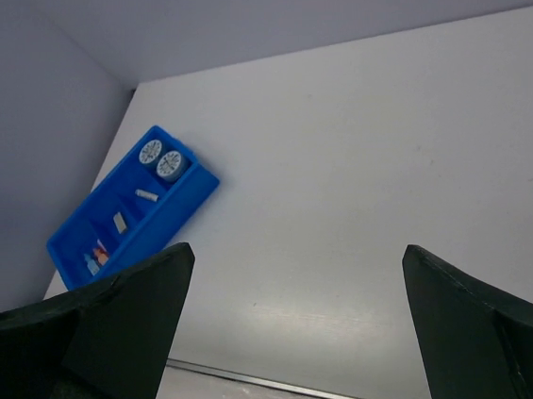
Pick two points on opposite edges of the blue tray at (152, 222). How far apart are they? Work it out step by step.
Physical size ≈ 35.4 cm
Opposite edges: (66, 286), (190, 151)
Apparent size = √((190 - 66)² + (286 - 151)²) = 183 px
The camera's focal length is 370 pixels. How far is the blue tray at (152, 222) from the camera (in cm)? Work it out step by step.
Distance = focal length · physical size / apparent size = 370 · 35.4 / 183 = 71.6 cm
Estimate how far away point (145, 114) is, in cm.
99.5
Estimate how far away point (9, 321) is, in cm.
7.3
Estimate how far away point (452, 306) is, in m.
0.098
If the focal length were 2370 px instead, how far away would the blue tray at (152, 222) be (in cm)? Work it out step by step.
Distance = focal length · physical size / apparent size = 2370 · 35.4 / 183 = 458.5 cm
